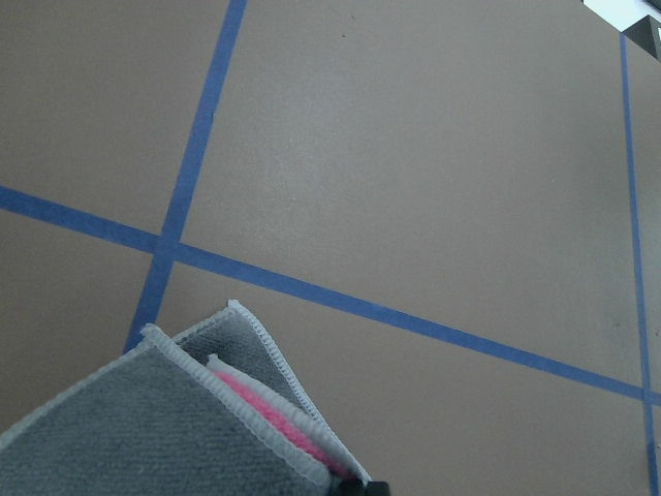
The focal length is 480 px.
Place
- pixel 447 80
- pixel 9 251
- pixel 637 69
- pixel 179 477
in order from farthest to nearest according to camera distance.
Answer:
1. pixel 637 69
2. pixel 447 80
3. pixel 9 251
4. pixel 179 477

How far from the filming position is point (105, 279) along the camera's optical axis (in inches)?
8.89

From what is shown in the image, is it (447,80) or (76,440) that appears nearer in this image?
(76,440)

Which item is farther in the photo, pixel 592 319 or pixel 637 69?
pixel 637 69

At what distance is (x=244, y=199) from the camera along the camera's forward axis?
0.269m

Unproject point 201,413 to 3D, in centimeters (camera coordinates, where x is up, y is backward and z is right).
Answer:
(-5.8, -17.1, -4.6)

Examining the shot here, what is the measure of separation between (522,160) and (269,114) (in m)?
0.218

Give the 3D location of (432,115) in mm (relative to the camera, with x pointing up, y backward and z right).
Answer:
(100, -357, 76)

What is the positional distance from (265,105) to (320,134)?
0.038m

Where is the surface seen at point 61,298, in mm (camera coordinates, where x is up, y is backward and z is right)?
(-22, -215, -121)

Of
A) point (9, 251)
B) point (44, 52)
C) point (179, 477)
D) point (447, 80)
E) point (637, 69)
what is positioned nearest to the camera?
point (179, 477)

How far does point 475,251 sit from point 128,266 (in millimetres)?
229

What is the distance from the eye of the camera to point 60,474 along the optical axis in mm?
167

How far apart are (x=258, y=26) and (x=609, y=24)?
0.429 metres

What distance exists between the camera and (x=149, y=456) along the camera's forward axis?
166 millimetres

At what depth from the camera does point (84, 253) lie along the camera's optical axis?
224 mm

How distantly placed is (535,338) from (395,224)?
0.449ft

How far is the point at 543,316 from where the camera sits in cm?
35.6

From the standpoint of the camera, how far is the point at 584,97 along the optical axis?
459 millimetres

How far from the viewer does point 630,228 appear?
0.439m

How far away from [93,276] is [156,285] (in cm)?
2.8

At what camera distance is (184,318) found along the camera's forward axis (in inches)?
9.34

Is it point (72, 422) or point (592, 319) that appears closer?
point (72, 422)
